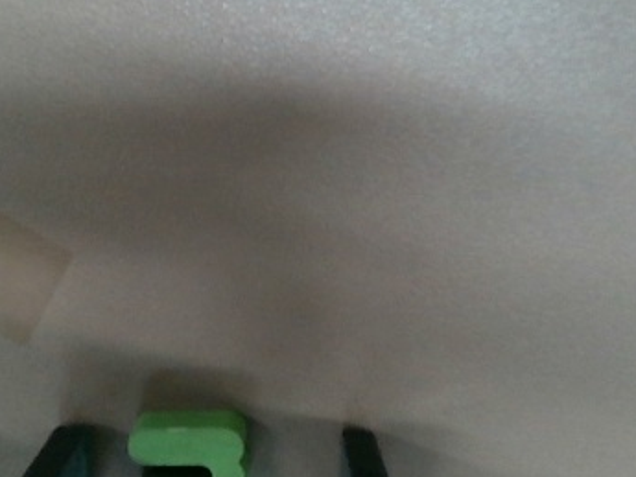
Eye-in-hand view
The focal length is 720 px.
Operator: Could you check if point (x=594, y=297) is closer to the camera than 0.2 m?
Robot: Yes
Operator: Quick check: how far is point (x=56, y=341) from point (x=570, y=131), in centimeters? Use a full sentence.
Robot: The distance separating point (x=56, y=341) and point (x=570, y=131) is roughly 11.2 cm.
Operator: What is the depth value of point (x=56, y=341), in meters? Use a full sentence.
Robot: The distance between the lens and point (x=56, y=341) is 0.146 m.
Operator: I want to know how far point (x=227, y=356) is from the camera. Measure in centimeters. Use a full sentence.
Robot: Point (x=227, y=356) appears at a camera distance of 14.9 cm.
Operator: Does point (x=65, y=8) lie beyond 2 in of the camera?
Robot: Yes
